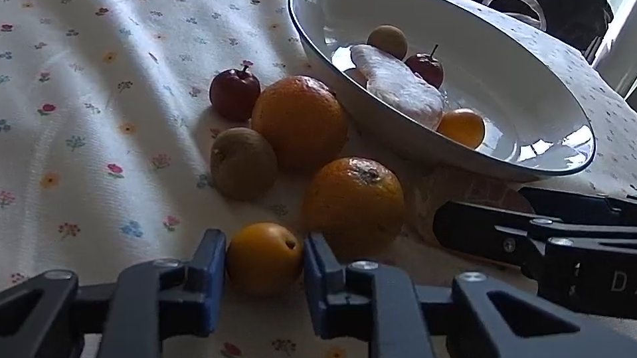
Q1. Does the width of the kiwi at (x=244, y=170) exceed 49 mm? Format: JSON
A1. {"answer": false}

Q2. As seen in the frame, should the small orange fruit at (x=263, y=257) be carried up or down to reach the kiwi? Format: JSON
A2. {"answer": "up"}

